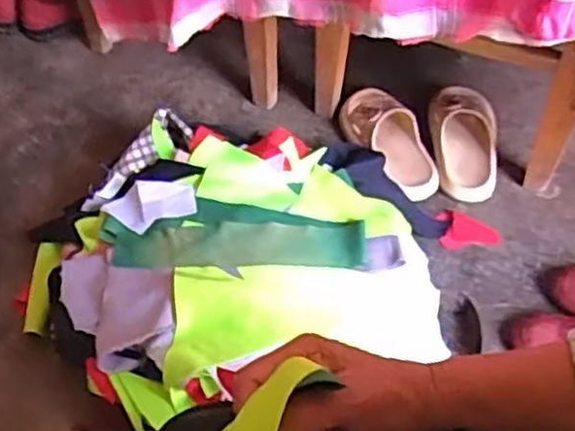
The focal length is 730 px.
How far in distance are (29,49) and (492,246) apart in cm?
88.8

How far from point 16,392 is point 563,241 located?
777 millimetres

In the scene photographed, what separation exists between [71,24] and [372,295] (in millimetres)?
790

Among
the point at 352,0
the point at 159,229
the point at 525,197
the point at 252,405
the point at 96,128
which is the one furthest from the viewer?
the point at 96,128

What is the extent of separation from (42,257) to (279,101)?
0.47 metres

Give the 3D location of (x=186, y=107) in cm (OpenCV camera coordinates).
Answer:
(-17.2, -18.3, 122.4)

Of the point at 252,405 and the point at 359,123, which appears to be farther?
the point at 359,123

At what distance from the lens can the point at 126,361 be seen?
2.844 ft

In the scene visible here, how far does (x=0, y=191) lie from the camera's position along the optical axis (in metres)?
1.12

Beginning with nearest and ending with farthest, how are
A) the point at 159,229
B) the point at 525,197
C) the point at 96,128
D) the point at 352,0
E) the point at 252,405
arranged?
1. the point at 252,405
2. the point at 352,0
3. the point at 159,229
4. the point at 525,197
5. the point at 96,128

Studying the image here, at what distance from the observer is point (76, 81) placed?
1283 millimetres

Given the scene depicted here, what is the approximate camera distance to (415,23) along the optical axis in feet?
2.65

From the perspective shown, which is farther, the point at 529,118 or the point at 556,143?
the point at 529,118

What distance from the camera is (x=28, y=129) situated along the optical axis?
1201mm

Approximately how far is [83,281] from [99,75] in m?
0.50

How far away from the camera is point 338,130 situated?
117.3 cm

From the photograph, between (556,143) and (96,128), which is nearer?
(556,143)

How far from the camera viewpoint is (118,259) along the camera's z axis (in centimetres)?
93.5

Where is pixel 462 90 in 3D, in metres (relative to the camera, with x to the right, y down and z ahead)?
(0.273, -0.195, 1.162)

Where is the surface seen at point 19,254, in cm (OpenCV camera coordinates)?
(-39.2, 5.8, 104.7)

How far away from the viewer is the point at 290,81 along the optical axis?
122.9cm

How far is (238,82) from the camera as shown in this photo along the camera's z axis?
1283 millimetres

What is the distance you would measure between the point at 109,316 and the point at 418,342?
38.4 cm
